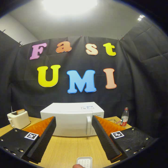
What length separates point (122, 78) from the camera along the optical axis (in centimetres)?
92.4

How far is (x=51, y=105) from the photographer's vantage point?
1.818ft

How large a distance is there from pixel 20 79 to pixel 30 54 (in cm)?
46.2

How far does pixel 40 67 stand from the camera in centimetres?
86.5

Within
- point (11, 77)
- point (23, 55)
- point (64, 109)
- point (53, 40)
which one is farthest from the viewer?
point (53, 40)

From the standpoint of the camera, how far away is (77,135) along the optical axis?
0.405 meters

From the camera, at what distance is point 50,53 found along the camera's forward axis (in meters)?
0.925

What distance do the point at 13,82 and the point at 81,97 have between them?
975mm

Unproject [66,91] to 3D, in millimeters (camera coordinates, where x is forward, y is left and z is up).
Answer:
(878, 203, -96)

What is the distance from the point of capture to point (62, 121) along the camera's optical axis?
1.295ft

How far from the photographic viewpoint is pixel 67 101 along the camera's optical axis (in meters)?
0.865

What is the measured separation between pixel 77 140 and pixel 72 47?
3.952 feet

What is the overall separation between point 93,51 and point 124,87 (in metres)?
0.691

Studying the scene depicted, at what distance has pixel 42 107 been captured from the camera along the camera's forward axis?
2.595 feet

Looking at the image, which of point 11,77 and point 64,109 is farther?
point 11,77

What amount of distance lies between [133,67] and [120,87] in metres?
0.351

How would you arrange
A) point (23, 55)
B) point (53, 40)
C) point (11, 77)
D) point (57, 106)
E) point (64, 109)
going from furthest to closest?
point (53, 40)
point (23, 55)
point (11, 77)
point (57, 106)
point (64, 109)

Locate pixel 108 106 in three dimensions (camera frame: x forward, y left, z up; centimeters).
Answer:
(87.1, -30.9, -30.4)

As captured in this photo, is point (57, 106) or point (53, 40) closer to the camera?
point (57, 106)

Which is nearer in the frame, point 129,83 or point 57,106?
point 57,106

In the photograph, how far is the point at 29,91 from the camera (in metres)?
0.788

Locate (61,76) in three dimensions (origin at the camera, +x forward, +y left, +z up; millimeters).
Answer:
(893, 264, 101)

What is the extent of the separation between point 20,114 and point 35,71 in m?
0.657
